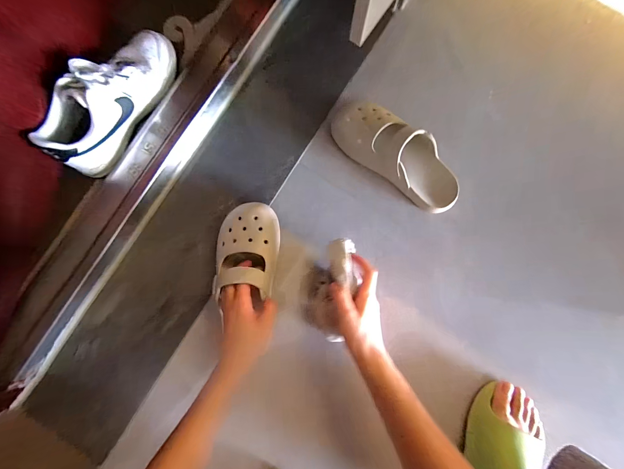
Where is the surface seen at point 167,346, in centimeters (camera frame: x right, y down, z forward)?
(-25.6, 19.8, 48.2)

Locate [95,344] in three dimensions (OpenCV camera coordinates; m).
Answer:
(-0.377, 0.191, 0.473)

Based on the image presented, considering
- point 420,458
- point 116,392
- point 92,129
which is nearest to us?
point 420,458

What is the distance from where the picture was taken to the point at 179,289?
48.8cm

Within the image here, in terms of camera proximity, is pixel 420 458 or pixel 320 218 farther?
pixel 320 218

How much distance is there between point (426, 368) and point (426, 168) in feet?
1.160

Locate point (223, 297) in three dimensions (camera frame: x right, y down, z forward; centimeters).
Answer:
(-13.4, 9.6, 41.1)

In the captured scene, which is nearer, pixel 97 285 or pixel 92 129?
pixel 92 129

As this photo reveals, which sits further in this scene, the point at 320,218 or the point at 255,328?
the point at 320,218

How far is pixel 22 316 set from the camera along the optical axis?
0.451 meters

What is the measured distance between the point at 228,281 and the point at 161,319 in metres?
0.177

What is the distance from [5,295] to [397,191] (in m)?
0.736

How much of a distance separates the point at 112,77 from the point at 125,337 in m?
0.424

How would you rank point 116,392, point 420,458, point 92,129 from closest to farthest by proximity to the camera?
point 420,458, point 92,129, point 116,392

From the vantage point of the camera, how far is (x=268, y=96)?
0.548 metres

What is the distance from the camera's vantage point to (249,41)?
48.8 centimetres

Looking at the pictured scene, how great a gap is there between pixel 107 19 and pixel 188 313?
51.9 cm

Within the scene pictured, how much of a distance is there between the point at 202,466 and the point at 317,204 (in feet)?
1.322

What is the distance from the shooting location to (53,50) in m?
0.405

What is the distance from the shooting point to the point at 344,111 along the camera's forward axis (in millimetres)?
475

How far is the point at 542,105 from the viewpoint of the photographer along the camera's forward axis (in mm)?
538

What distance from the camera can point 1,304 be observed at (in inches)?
19.33

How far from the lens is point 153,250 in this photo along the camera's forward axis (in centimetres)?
48.3
